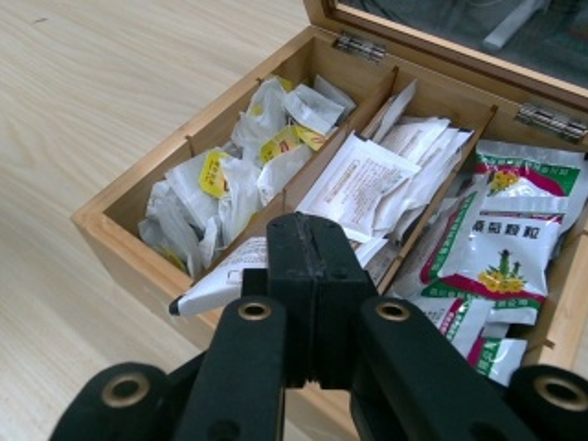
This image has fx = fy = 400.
1. camera to the white sachets @ 359,180 longer than camera to the point at 230,320? Format: JSON
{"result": true}
2. Which is nearer to us in this shot, the point at 228,28 or the point at 478,315? Format: JSON
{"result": "point at 478,315"}
3. Range to the point at 452,230? Measure in centimeters. Format: JSON
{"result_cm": 20.1}
4. Please report the distance between the lens and the point at 39,168. Measure in centimeters. Format: JSON
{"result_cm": 31.1}
5. need distance the white sachets @ 359,180 to the point at 452,230
Measure in centimeters. Format: JSON
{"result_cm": 6.8}
6. Need depth of the point at 149,188 from the camera. Measure in centimeters. Format: JSON
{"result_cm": 22.5}
7. What distance is there between the point at 103,282 and the point at 230,320? Measure in centimeters. Format: JSON
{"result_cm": 22.5}
8. Find the distance between the point at 228,28 and the point at 478,315. Measure in centimeters. Format: JSON
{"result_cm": 39.4}
